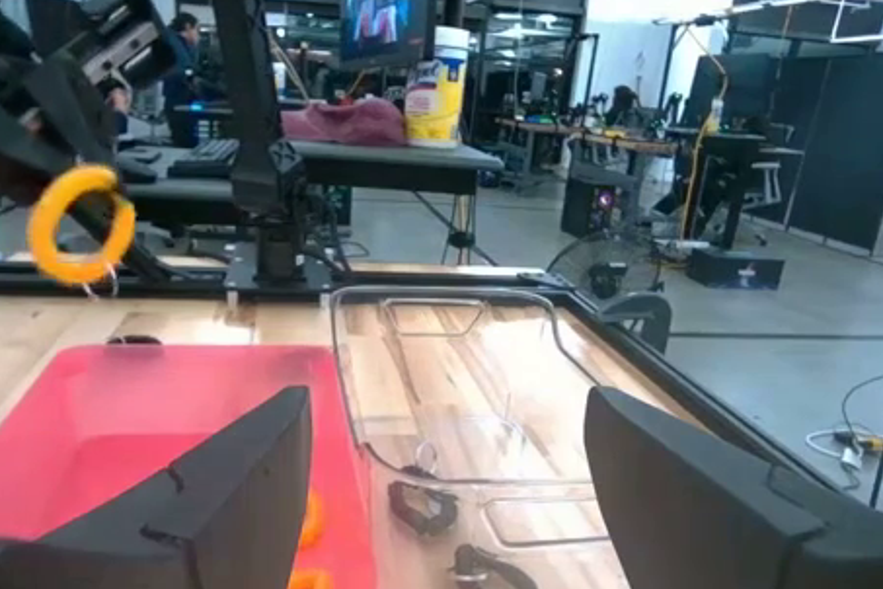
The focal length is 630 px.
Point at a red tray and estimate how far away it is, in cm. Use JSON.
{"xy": [123, 402], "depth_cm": 44.3}
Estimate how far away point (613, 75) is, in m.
5.042
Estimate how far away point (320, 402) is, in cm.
45.6
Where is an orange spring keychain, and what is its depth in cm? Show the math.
Pixel: (90, 178)
Endpoints: (42, 197), (123, 252)
Size in pixels = sqrt((123 - 42)^2 + (252 - 197)^2) = 98 px
Real size ≈ 4.4 cm
Distance = focal length * real size / size in pixels = 630 * 4.4 / 98 = 28.3 cm
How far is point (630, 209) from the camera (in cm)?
424.1
